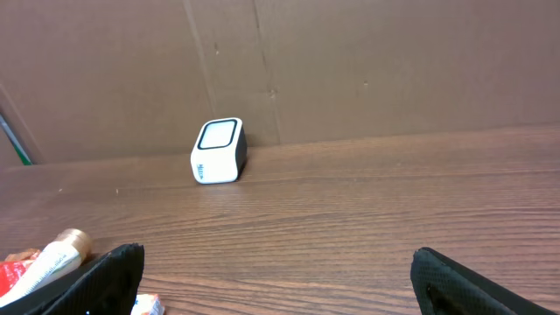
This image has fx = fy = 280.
From the camera's view, which side of the white barcode scanner should you push, left or right, to slide it toward the white tube? Answer: Right
To centre the white tube in view, should the wrist camera pan right or left? Answer: Left
Of the gripper's right or left sides in the wrist camera view, which one lacks the white barcode scanner? Answer: Right
